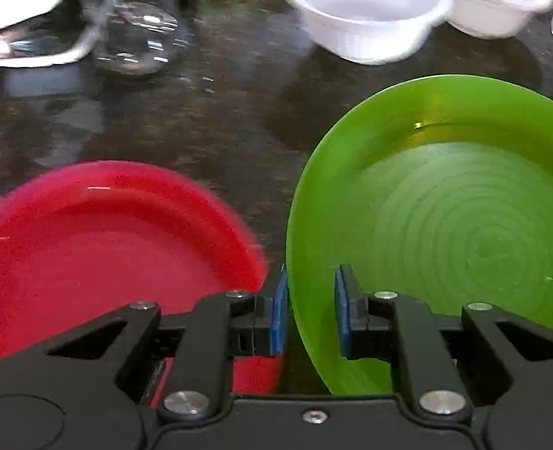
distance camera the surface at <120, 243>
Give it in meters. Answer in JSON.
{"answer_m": 0.235}
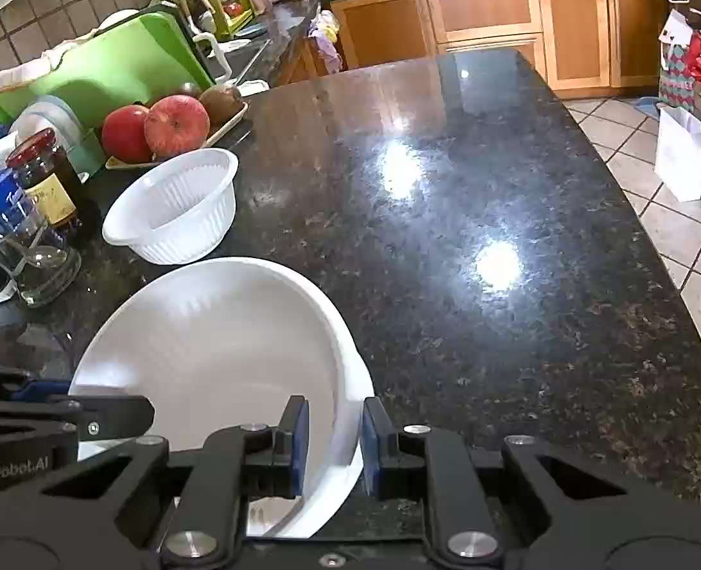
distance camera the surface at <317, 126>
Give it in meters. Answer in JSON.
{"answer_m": 0.528}
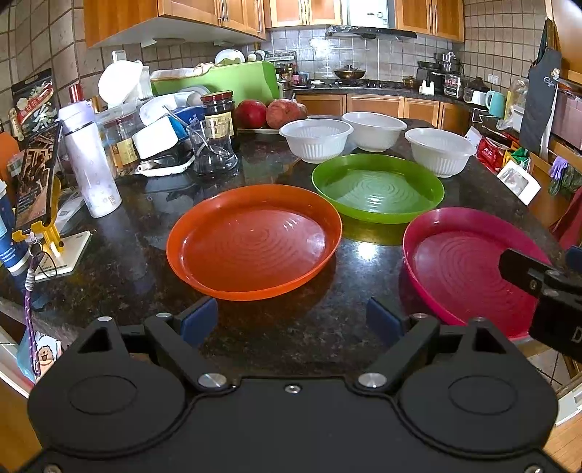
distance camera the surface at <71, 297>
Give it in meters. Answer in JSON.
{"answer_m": 0.234}
